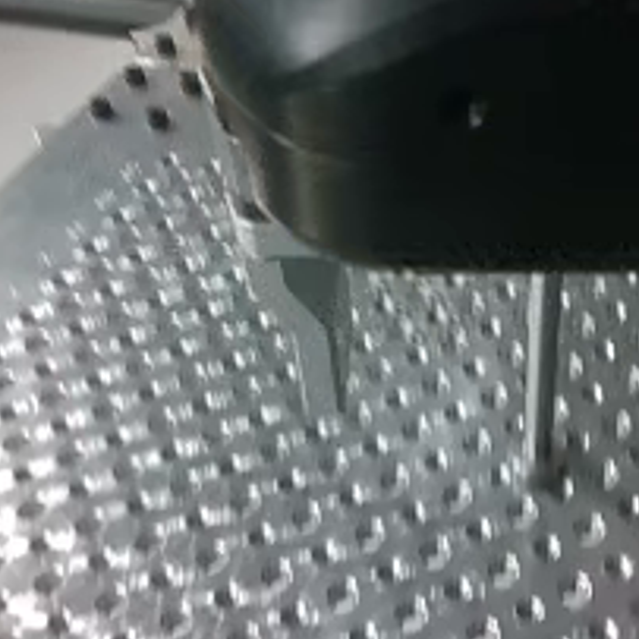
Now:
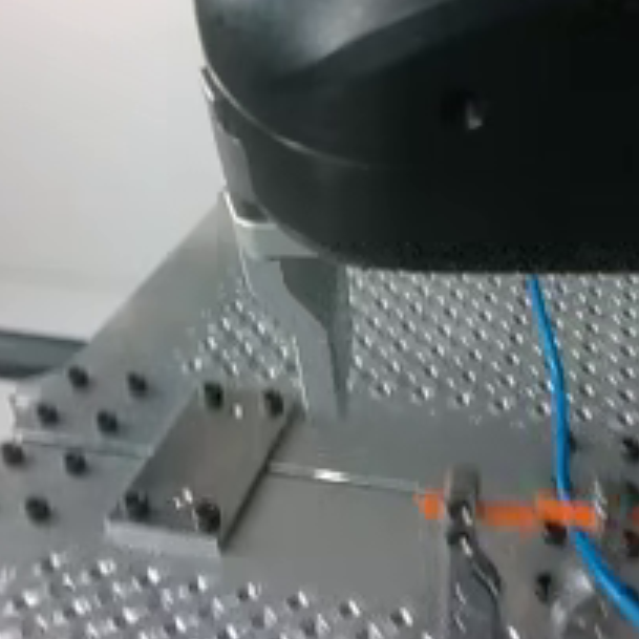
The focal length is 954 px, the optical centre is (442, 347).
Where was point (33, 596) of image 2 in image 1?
[154, 184]
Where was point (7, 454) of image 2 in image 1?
[130, 76]
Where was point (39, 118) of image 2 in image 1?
out of view
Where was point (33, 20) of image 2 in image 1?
out of view
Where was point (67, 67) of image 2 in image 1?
out of view
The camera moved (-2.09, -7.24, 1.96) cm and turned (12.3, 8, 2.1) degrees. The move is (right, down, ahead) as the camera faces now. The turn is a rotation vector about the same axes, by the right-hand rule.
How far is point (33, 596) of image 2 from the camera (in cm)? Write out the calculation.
In image 1: (154, 184)
Lens distortion: small
With the camera's turn undone = (154, 184) rotated by (-12.3, -8, -2.1) degrees = (3, 401)
Parallax in y = 401 - 596 = -195 px
Pixels from centre = 401 - 347 = 54 px
Depth = (focal length * move down - pixels from centre * move ahead) / parallax = (954 * (-7.24) - 54 * 1.96) / (-195) = (-6906.96 - 105.84) / (-195) = -7012.8 / (-195) = 36.0 cm
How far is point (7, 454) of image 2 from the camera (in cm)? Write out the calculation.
In image 1: (130, 76)
Lens distortion: small
With the camera's turn undone = (130, 76) rotated by (-12.3, -8, -2.1) degrees = (-18, 293)
Parallax in y = 293 - 454 = -161 px
Pixels from centre = 293 - 347 = -54 px
Depth = (focal length * move down - pixels from centre * move ahead) / parallax = (954 * (-7.24) - (-54) * 1.96) / (-161) = (-6906.96 - (-105.84)) / (-161) = -6801.12 / (-161) = 42.2 cm
